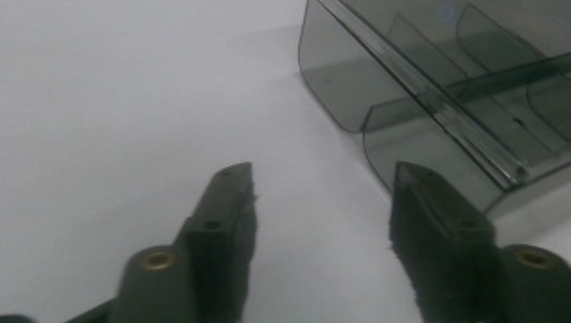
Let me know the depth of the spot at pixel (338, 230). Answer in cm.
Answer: ~15.3 centimetres
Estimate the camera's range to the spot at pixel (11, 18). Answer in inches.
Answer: ~8.0 inches
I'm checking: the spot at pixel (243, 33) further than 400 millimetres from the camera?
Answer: no
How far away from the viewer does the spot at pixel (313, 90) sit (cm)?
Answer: ~20.3 centimetres
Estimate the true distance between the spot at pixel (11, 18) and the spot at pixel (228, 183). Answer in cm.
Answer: ~18.6 centimetres
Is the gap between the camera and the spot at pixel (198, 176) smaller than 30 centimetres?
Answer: yes
